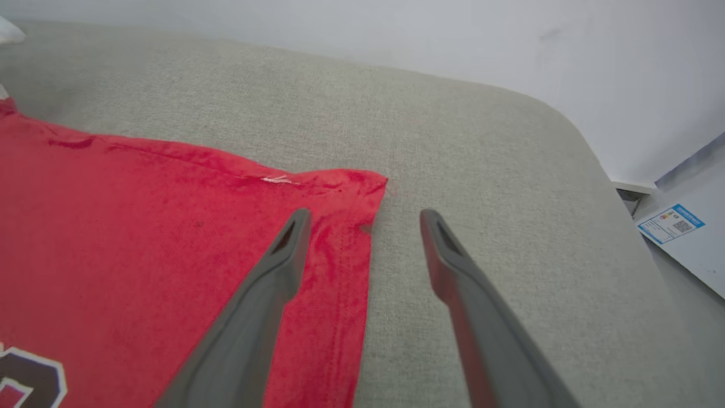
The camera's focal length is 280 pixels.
Prompt: Does the blue label near 671,223 lie beyond 400mm of the camera?
Response: Yes

Prompt: Now find how far point 133,120 is from the blue label near 671,223. [mm]
Response: 1038

Prompt: What's the depth of point 196,250 in this frame, in mm?
Response: 171

